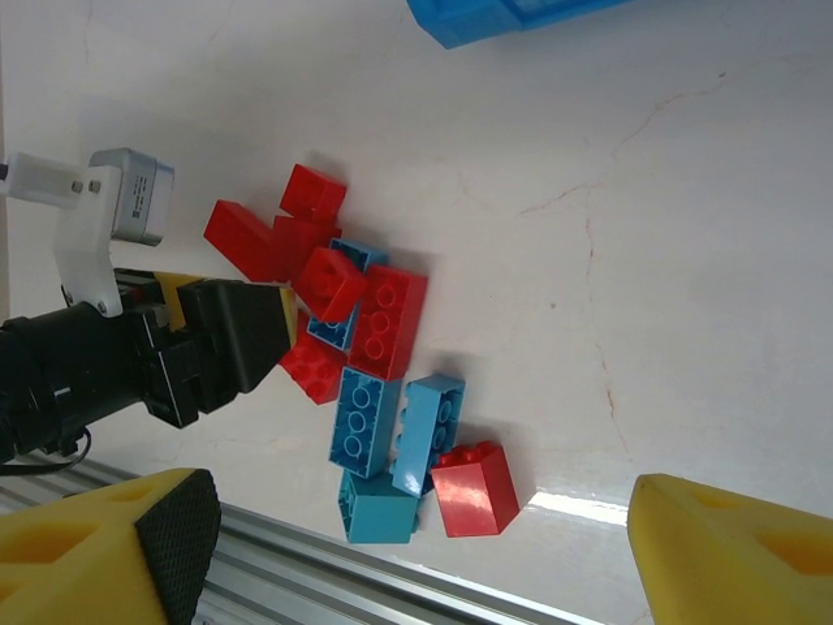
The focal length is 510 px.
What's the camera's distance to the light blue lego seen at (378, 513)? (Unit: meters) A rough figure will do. 0.30 m
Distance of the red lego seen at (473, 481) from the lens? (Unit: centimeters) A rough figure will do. 27 cm
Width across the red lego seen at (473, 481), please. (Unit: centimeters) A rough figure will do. 4 cm
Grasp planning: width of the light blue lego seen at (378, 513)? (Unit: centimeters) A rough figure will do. 4 cm
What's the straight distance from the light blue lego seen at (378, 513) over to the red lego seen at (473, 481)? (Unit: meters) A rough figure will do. 0.07 m
